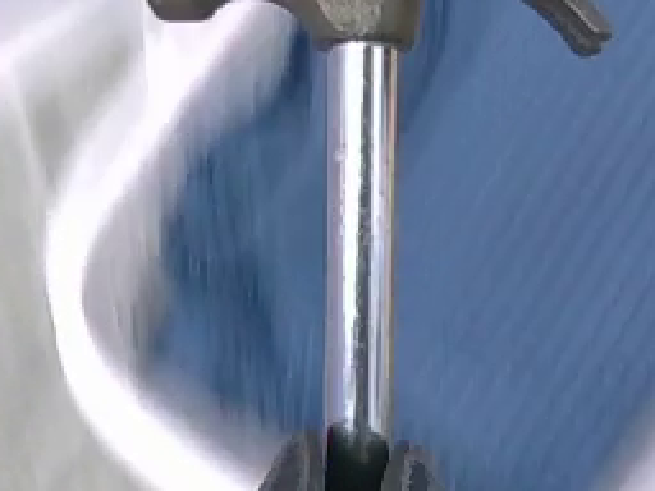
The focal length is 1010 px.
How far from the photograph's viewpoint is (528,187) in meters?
0.400

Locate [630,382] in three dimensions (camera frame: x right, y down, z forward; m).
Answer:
(0.116, 0.052, 0.374)

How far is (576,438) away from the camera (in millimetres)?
369

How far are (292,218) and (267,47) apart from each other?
2.70 inches

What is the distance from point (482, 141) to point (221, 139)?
0.345ft

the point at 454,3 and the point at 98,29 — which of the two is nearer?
the point at 454,3

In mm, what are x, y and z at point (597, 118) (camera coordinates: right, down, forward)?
(108, -50, 398)

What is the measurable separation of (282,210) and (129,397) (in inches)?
3.70

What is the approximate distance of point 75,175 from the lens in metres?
0.491

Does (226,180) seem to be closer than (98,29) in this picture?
Yes

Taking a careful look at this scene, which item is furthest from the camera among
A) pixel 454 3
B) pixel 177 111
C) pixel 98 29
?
pixel 98 29

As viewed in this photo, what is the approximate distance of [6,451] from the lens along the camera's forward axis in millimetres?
460

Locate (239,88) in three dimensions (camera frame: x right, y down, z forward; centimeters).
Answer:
(-3.4, -6.2, 41.1)

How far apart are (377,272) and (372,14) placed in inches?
1.21

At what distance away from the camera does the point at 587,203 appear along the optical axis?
1.294ft

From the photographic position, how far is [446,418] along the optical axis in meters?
0.386

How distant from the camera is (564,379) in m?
0.379

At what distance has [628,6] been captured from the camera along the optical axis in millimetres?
403

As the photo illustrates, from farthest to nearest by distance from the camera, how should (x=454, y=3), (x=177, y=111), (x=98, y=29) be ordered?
1. (x=98, y=29)
2. (x=454, y=3)
3. (x=177, y=111)

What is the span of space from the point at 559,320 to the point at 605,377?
1.12 inches

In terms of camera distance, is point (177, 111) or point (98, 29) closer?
point (177, 111)

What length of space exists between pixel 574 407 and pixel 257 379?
130 mm

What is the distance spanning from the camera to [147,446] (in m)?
0.359
